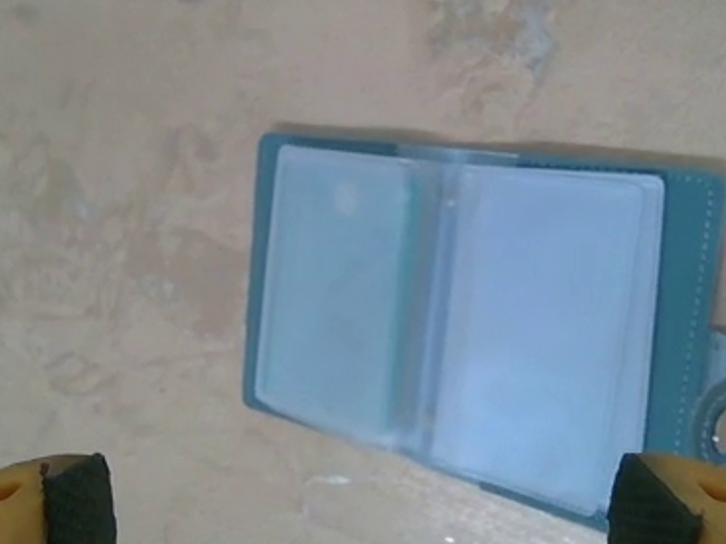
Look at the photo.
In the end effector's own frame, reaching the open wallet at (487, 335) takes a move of 3.9 centimeters to the right, 6.8 centimeters down and 12.7 centimeters forward.
